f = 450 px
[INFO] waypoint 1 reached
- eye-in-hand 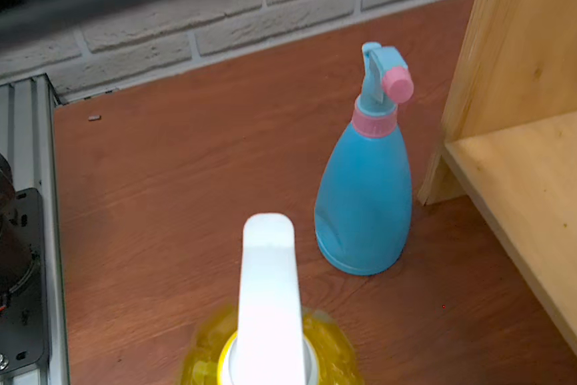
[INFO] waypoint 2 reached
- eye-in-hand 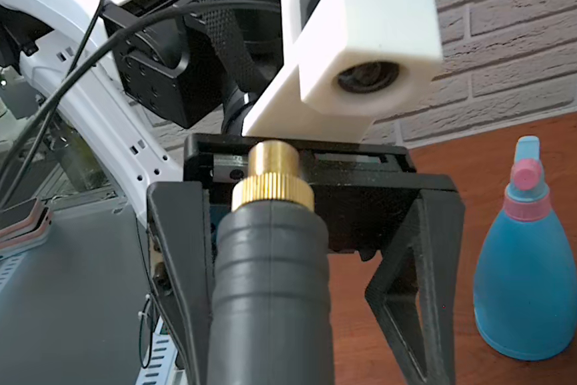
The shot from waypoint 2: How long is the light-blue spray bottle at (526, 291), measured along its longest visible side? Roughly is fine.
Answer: 19 centimetres
